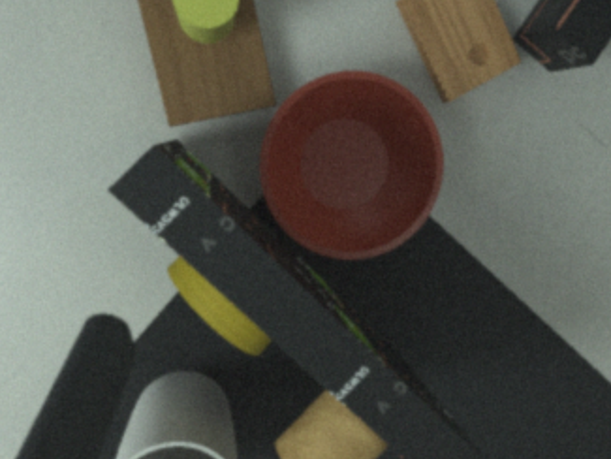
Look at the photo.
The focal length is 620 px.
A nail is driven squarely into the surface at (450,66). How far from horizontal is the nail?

90 degrees

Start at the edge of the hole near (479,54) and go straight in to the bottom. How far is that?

0.2 inches

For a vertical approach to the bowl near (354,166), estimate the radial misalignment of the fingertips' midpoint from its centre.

1.7 inches

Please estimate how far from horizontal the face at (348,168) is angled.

0 degrees

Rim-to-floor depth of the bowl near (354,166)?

1.0 inches

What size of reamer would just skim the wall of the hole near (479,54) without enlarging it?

0.5 inches

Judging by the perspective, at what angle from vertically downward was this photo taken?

12 degrees

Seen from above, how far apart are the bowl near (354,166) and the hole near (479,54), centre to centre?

3.8 inches

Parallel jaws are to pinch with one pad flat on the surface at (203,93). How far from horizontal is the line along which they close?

90 degrees

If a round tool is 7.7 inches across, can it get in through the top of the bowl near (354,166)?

No

